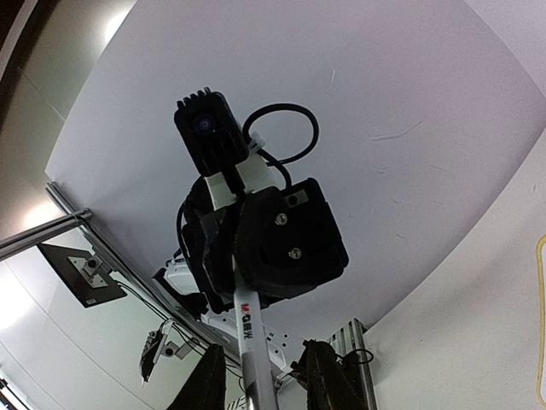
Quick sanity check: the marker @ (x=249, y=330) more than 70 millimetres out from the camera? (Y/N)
Y
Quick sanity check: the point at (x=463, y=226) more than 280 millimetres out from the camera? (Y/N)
Y
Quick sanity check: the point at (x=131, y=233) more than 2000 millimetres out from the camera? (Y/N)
N
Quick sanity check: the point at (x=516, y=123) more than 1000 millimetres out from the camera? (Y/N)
N
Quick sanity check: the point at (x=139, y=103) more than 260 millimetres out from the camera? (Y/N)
Y
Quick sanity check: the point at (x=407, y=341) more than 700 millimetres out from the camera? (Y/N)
N
